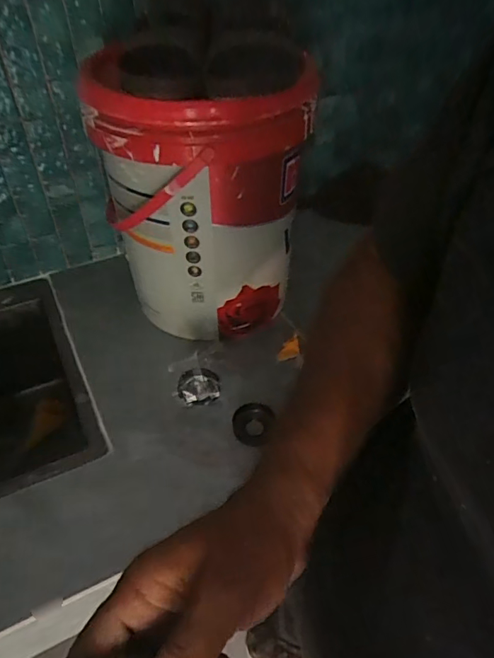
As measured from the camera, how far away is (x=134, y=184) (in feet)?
2.052

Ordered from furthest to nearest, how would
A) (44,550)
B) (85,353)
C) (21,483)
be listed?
(85,353) > (21,483) > (44,550)

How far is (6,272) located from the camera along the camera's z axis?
889 millimetres

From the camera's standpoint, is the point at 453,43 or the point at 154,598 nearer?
the point at 154,598

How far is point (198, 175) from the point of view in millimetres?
580

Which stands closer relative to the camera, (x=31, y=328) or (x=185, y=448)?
(x=185, y=448)

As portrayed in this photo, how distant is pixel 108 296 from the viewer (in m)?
0.883

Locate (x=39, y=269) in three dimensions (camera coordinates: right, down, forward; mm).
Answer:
(-392, -111, 917)

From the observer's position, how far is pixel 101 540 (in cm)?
56.0

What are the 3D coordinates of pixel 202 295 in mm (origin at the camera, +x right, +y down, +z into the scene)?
(-66, -50, 726)

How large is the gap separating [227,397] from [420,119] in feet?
2.859

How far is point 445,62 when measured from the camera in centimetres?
113.5

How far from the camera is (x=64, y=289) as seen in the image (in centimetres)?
88.5

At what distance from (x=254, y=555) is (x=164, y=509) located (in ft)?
1.224

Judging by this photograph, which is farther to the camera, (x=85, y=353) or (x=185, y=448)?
(x=85, y=353)

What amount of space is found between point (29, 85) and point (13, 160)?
0.118m

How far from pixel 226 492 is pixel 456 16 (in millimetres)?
1192

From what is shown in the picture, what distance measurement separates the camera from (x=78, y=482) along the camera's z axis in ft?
2.039

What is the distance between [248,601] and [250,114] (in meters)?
0.479

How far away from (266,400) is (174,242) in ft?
0.859

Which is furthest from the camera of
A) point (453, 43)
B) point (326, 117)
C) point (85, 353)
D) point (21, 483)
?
point (453, 43)

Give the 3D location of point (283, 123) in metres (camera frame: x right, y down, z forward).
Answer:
(0.044, -0.248, 0.587)

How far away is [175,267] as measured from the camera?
69.7 cm
